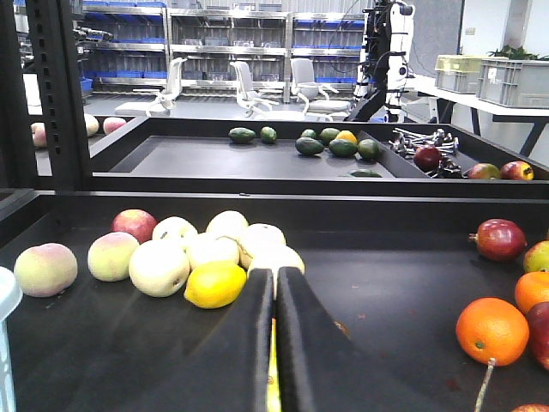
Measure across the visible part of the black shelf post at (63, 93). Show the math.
Physical size: about 7.9 cm
Opposite edges: (41, 97), (81, 91)
Size in the image = sqrt((81 - 41)^2 + (97 - 91)^2) = 40 px
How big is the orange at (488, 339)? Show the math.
Physical size: about 8.0 cm
Opposite edges: (478, 361), (507, 302)
Size in the image = sqrt((507 - 478)^2 + (361 - 302)^2) = 66 px
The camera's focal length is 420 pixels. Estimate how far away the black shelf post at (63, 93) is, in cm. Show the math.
Depth = focal length * physical size / size in the image = 420 * 7.9 / 40 = 83.0 cm
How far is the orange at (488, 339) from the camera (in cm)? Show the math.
Depth = focal length * physical size / size in the image = 420 * 8.0 / 66 = 50.9 cm
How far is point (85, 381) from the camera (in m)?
0.48
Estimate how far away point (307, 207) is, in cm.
85.0
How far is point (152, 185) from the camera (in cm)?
93.3
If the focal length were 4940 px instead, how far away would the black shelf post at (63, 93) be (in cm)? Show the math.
Depth = focal length * physical size / size in the image = 4940 * 7.9 / 40 = 975.6 cm
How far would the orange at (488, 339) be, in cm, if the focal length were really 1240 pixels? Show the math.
Depth = focal length * physical size / size in the image = 1240 * 8.0 / 66 = 150.3 cm
